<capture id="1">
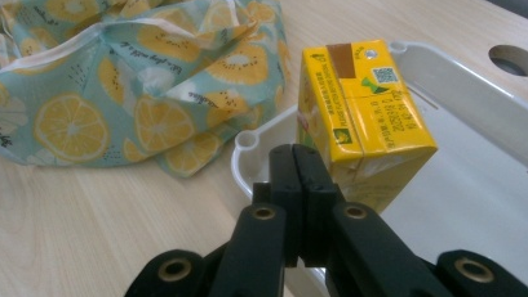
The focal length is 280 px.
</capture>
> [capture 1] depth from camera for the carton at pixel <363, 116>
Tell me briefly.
Close to 11.0 cm.
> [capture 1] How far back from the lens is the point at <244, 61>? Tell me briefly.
About 19.6 cm.
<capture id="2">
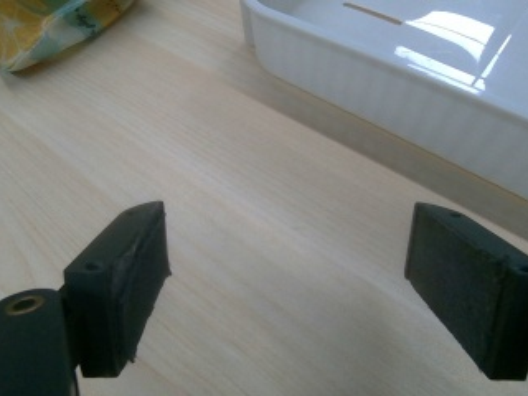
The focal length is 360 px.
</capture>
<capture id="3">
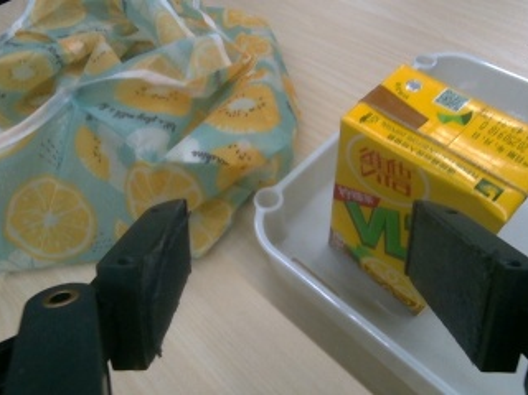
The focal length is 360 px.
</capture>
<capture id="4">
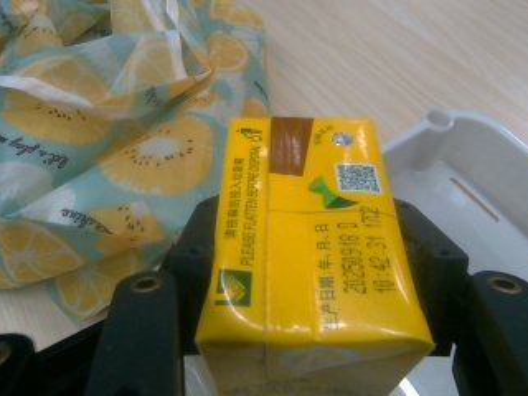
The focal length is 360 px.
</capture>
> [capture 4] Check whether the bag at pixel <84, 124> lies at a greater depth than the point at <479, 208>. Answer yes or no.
no
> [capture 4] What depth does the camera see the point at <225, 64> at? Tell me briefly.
19.8 cm, roughly.
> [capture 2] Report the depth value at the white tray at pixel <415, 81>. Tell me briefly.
I'd estimate 12.5 cm.
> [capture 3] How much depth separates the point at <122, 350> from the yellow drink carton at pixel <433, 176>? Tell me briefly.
Around 4.6 cm deeper.
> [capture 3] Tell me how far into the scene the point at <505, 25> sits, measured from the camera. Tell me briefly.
Somewhere near 33.7 cm.
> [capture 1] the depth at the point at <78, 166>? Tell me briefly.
22.6 cm from the camera.
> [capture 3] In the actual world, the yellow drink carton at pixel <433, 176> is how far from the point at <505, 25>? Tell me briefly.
Roughly 32.2 cm.
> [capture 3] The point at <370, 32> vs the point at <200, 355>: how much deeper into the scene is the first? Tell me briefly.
About 15.6 cm.
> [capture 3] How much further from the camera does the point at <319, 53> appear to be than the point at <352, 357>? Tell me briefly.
Close to 15.0 cm.
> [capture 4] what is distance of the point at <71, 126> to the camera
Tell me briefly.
I'd say 15.6 cm.
